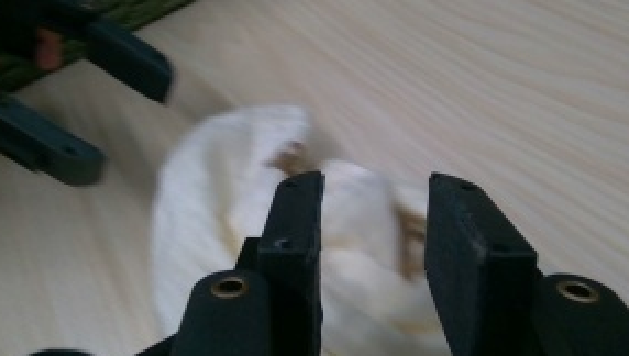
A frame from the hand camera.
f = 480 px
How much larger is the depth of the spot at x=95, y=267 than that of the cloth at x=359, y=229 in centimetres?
6.7 centimetres.
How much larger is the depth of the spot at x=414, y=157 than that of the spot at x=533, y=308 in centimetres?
14.9 centimetres.
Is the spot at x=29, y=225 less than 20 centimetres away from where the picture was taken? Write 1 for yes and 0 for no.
0
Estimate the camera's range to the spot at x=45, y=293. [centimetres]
20.9 centimetres.
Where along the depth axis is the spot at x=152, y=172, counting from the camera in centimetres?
24.3 centimetres.
